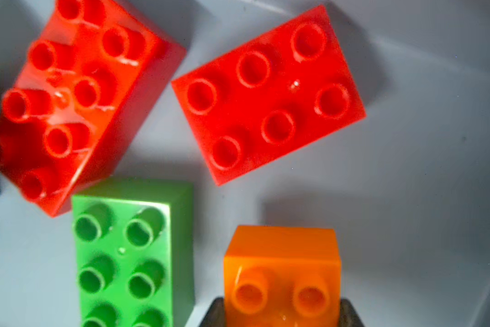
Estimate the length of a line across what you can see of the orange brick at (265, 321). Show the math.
Physical size ≈ 3.0 cm
Edges: (226, 321), (337, 321)
Size in the image = 337 - 226 = 111 px
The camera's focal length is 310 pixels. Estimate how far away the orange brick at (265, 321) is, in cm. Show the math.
Depth = focal length * physical size / size in the image = 310 * 3.0 / 111 = 8.4 cm
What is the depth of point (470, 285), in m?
0.113
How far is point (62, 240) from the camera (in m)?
0.124
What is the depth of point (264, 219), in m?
0.114
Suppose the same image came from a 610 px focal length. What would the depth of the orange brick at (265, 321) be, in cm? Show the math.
Depth = focal length * physical size / size in the image = 610 * 3.0 / 111 = 16.5 cm
